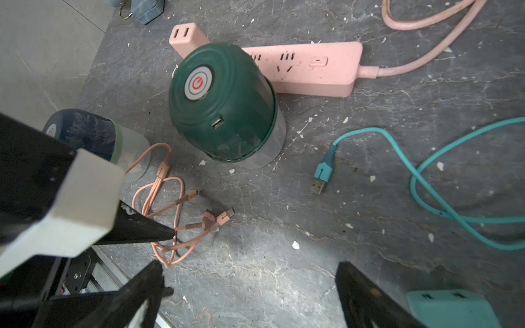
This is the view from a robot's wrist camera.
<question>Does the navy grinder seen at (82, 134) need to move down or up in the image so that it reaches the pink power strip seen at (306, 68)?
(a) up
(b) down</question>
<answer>a</answer>
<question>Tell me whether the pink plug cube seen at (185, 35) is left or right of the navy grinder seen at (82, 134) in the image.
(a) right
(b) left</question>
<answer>a</answer>
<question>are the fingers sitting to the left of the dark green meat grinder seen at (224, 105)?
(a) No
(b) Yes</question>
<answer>a</answer>
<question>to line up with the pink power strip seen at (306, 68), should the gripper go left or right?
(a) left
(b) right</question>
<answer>b</answer>
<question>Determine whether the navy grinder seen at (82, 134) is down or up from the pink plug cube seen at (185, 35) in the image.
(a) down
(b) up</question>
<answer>a</answer>
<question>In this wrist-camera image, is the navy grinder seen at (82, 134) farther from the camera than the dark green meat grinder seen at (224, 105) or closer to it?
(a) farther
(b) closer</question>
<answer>a</answer>
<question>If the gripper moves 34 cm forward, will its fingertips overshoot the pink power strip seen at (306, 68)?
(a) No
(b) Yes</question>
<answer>b</answer>
